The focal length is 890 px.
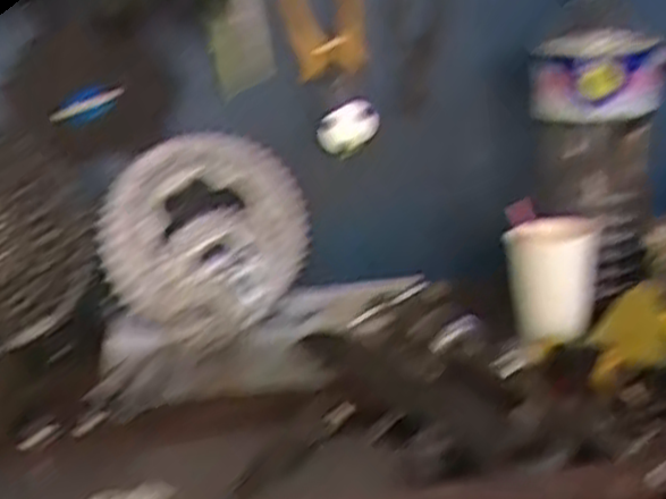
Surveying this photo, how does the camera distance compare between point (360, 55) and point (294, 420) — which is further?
point (360, 55)

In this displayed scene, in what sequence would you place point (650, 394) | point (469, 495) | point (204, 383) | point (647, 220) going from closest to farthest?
point (469, 495)
point (650, 394)
point (204, 383)
point (647, 220)

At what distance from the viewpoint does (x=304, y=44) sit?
799 mm

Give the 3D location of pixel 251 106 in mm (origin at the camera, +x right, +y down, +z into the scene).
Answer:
(-75, -133, 823)

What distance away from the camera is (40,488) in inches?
23.34

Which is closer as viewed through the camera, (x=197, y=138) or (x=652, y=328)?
(x=652, y=328)

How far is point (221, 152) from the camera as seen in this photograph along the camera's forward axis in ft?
2.75

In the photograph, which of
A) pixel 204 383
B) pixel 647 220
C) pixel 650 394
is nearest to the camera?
pixel 650 394

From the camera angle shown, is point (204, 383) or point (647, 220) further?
point (647, 220)

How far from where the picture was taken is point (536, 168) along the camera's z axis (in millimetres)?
837

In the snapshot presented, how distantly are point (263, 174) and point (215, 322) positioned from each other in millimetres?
148

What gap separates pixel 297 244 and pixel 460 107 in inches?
8.40

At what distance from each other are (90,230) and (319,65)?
0.25m

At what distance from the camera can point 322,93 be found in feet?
2.68

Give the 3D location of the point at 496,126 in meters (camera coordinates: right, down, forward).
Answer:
(0.160, -0.121, 0.865)

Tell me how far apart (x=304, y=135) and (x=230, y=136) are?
0.07 m

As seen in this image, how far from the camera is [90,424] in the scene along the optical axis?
2.076 ft

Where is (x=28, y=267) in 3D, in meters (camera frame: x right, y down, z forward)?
(-0.261, 0.015, 0.774)

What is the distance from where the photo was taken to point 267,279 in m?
0.82

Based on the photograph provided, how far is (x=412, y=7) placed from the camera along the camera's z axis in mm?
846

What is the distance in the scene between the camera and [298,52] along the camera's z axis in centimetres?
80.1

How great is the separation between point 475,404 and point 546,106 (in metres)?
0.30

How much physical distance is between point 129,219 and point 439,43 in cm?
33.7
